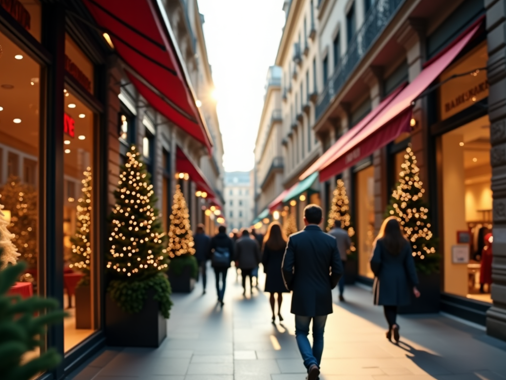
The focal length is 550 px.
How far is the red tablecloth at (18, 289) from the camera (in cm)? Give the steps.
Edge pixels: (6, 292), (32, 292)
Real size ~ 26.9 cm
Apparent size = 32 - 6 = 26 px
Depth = focal length * real size / apparent size = 550 * 26.9 / 26 = 569.0 cm
